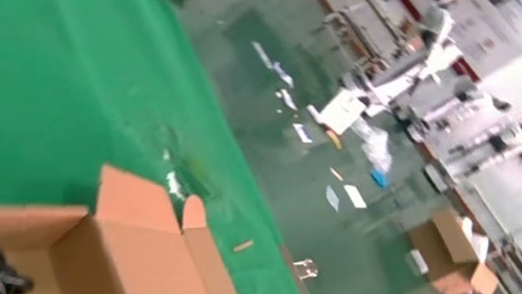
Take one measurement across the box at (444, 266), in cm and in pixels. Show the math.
Real span ≈ 39.0 cm
Opposite edges: (427, 278), (473, 248)
Span in pixels = √((473 - 427)² + (278 - 248)²) = 55 px
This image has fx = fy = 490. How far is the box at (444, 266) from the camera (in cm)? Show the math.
Distance = focal length · real span / span in pixels = 490 · 39.0 / 55 = 347.5 cm
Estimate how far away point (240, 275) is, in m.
0.55
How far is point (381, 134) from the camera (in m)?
5.18
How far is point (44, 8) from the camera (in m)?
0.56
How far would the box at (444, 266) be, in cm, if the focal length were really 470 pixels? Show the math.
Distance = focal length · real span / span in pixels = 470 · 39.0 / 55 = 333.3 cm
